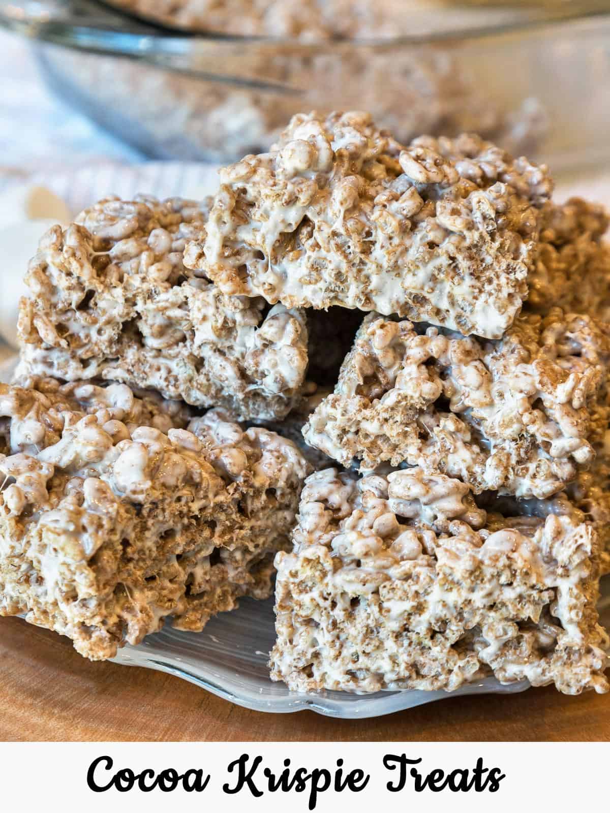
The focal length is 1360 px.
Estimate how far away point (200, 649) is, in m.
0.25
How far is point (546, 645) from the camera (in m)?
0.23
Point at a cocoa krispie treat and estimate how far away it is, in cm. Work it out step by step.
Pixel: (376, 226)
Edge pixels: (211, 216), (536, 236)
Size in the image = √((536 - 211)² + (236 - 216)²) = 326 px
Actual size ≈ 5.6 cm
Depth = focal length · actual size / size in the image = 1360 · 5.6 / 326 = 23.4 cm
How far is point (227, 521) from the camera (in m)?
0.24
